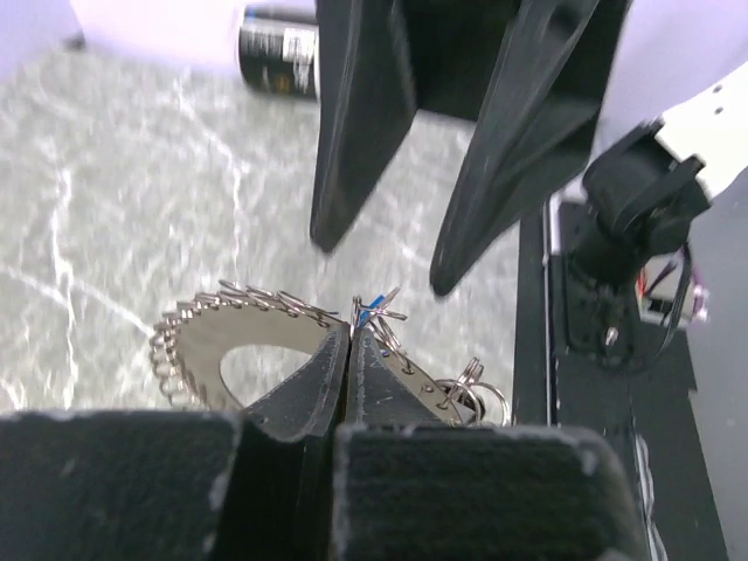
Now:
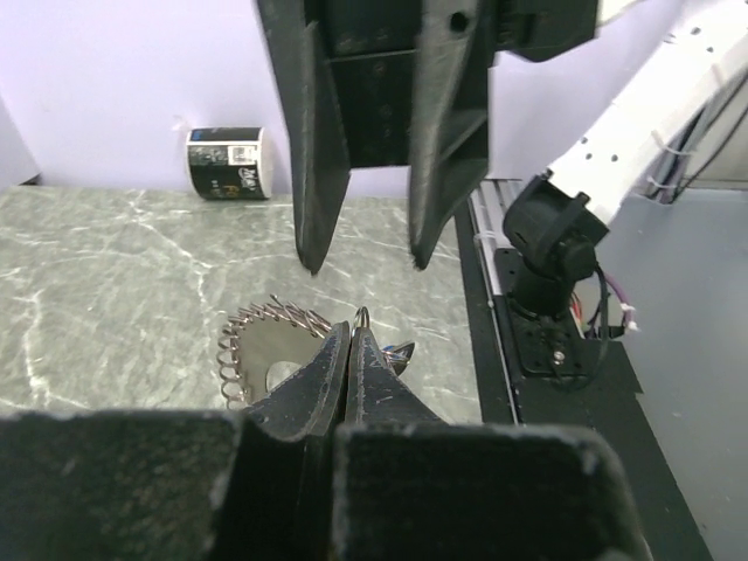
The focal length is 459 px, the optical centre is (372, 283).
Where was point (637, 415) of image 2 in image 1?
[685, 414]
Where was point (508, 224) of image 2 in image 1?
[592, 178]
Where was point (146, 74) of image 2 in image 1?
out of view
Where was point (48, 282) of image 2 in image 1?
[81, 161]
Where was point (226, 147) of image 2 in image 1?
[282, 38]
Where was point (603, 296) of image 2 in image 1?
[684, 279]
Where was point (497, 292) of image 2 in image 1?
[555, 250]
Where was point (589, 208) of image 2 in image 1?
[698, 179]
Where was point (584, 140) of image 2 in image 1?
[717, 88]
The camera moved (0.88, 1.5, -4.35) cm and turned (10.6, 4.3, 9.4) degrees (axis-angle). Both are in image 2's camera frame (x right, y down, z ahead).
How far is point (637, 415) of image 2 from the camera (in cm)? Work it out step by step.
Match in image 1: (685, 414)
Lens distortion: small
With the camera's turn undone = (685, 414) rotated by (-10.6, -4.3, -9.4) degrees = (678, 450)
Disparity in x = 678 - 637 = 41 px
Pixels from centre = 678 - 372 = 306 px
Depth = (focal length * move right - pixels from centre * move ahead) / disparity = (459 * 0.88 - 306 * (-4.35)) / 41 = (403.92 - (-1331.1)) / 41 = 1735.02 / 41 = 42.3 cm
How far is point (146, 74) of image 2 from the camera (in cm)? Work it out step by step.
Match in image 1: out of view, so can't triangulate
Estimated depth ~ 65.2 cm
